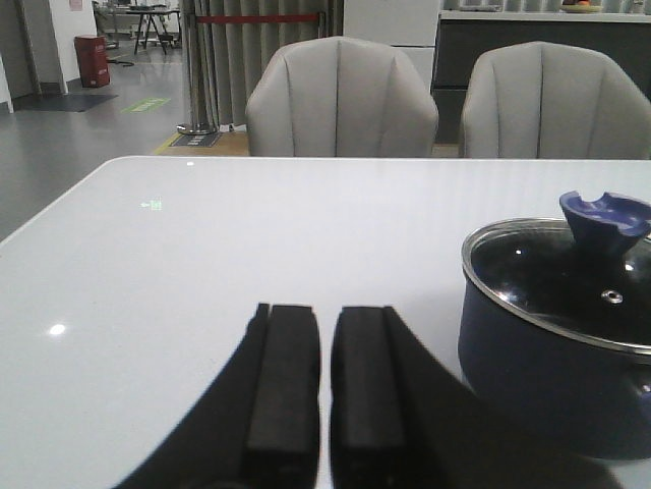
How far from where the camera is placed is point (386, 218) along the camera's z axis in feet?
2.103

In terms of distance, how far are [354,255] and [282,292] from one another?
10.8cm

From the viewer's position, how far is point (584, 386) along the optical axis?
28.4 centimetres

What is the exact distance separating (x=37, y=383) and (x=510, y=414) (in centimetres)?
32.8

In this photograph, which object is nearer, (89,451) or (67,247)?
(89,451)

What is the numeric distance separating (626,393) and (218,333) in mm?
291

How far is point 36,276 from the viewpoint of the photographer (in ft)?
1.619

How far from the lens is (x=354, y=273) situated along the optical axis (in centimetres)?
51.2

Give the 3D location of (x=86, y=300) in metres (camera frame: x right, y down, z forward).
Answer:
(-0.218, 0.071, 0.457)

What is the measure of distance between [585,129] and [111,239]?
1.185m

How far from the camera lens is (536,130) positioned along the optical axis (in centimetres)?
132.2

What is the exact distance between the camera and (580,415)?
293 millimetres

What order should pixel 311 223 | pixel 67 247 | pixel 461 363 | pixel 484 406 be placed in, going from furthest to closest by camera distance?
1. pixel 311 223
2. pixel 67 247
3. pixel 461 363
4. pixel 484 406

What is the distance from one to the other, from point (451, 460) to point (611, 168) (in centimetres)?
92.7

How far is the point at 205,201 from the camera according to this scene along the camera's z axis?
680mm

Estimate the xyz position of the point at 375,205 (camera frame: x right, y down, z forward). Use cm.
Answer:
(6.8, -2.3, 68.3)

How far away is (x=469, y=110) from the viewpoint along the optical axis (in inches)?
47.90

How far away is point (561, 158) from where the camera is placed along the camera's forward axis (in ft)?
4.313

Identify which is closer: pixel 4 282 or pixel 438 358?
pixel 438 358

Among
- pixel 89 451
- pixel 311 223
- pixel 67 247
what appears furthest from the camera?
pixel 311 223

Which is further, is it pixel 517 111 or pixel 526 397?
pixel 517 111

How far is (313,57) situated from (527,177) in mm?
710

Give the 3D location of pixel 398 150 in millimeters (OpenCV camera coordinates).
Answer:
(185, -184, 1285)
